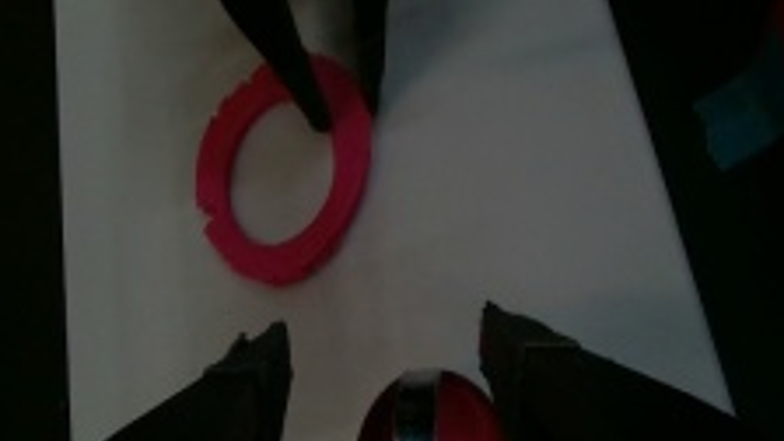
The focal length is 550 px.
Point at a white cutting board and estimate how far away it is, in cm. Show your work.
Pixel: (512, 166)
Endpoints: (66, 297), (689, 270)
Apparent size = √((689 − 66)² + (297 − 270)²) = 624 px
Real size ≈ 28.3 cm
Distance from the camera = focal length × real size ÷ apparent size = 550 × 28.3 ÷ 624 = 24.9 cm
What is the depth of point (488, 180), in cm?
23.2
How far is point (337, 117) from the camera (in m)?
0.254
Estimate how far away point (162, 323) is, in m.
0.261
